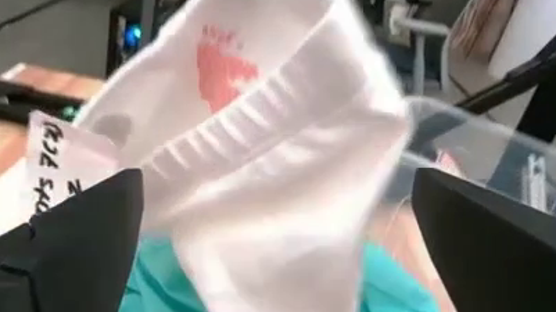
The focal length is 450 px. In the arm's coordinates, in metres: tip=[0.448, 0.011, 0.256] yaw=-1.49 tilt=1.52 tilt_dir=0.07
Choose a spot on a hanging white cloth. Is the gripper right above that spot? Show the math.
Hanging white cloth: at (269, 135)
Spot straight below the gripper: below the picture
Error right in the picture ≈ -0.003 m
Error up in the picture ≈ 0.022 m
Picture right, in the arm's axes = (cos(yaw), sin(yaw)) = (cos(-1.49), sin(-1.49)) = (0.081, -0.997)
Picture up, in the arm's axes = (-sin(yaw), cos(yaw)) = (0.997, 0.081)
Move = error right * picture right + error up * picture up = -0.003 * (0.081, -0.997) + 0.022 * (0.997, 0.081) = (0.022, 0.005) m
Goal = tip + move = (0.448, 0.011) + (0.022, 0.005) = (0.470, 0.016) m
Length of the move = sqrt(0.022^2 + 0.005^2) = 0.023 m
Lined up (within 0.02 m)? 0.023 >= 0.02, so no
